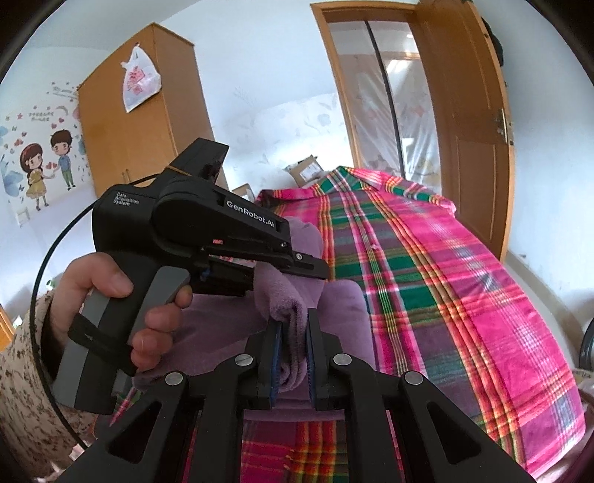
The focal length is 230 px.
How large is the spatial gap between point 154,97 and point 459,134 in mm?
1910

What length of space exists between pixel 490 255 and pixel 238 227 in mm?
345

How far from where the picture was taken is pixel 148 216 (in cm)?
10.3

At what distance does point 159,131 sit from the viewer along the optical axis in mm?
956

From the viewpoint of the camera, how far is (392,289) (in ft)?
0.840

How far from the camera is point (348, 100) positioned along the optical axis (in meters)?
1.287

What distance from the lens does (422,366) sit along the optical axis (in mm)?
157

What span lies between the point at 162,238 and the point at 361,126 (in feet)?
6.224

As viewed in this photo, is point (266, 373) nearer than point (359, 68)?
Yes

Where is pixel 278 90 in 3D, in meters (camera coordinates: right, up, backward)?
(-0.119, 1.156, -1.297)

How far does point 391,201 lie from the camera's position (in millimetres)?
532

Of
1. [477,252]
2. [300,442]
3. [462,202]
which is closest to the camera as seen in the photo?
[300,442]

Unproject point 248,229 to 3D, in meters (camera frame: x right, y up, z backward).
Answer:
(-0.028, 0.015, -0.133)

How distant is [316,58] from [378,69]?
0.584m

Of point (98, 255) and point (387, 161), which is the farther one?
point (387, 161)

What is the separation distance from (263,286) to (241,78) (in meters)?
1.753

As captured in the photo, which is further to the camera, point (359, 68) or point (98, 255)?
point (359, 68)

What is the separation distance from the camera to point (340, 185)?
26.35 inches

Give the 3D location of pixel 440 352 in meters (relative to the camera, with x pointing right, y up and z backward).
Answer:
(0.129, -0.085, -0.161)

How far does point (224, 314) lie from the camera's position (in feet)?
0.638

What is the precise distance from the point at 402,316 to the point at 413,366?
6.4 centimetres

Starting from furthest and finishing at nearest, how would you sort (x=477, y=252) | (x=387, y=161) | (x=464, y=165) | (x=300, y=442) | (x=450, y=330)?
(x=387, y=161) → (x=464, y=165) → (x=477, y=252) → (x=450, y=330) → (x=300, y=442)

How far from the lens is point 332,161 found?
151.3 cm
